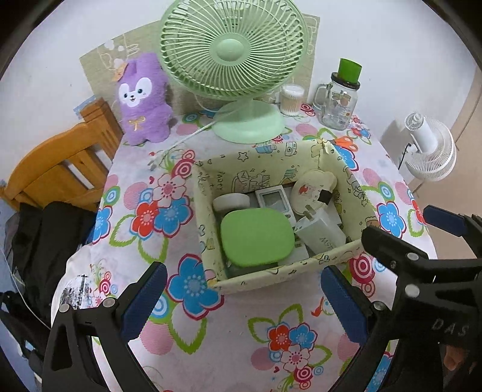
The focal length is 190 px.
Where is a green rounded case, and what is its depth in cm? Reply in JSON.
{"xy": [256, 238], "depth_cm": 21.7}
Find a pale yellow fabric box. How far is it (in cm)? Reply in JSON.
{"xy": [265, 279], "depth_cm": 16.3}
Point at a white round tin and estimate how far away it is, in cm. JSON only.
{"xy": [231, 201], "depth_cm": 24.0}
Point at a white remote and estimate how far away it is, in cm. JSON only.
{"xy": [274, 200], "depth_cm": 27.1}
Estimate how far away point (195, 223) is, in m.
0.287
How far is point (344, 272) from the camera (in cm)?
24.0
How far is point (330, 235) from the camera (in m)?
0.205
